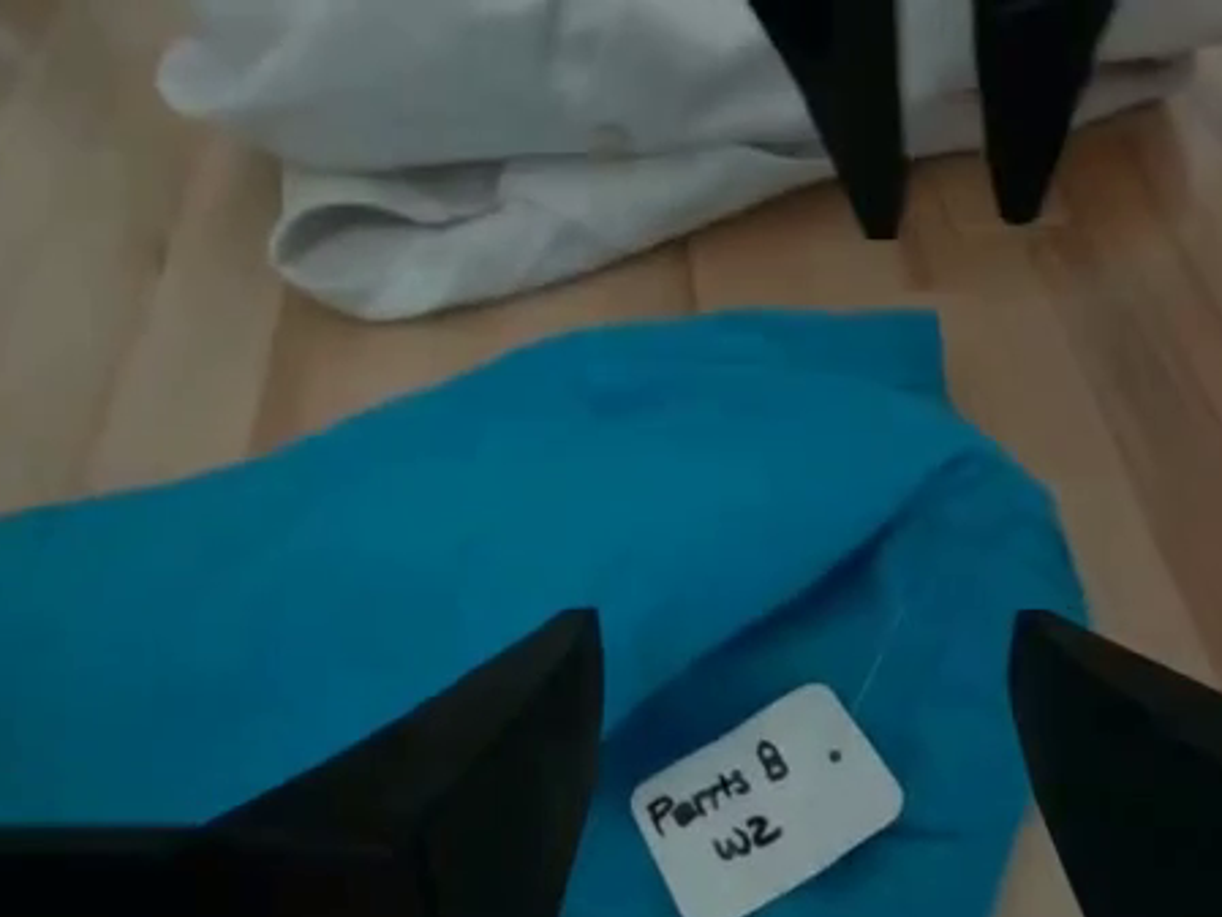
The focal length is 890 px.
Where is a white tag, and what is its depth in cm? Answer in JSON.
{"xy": [771, 806], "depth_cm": 18.1}
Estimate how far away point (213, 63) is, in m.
0.29
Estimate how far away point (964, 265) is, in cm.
29.3
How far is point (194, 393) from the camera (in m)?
0.27
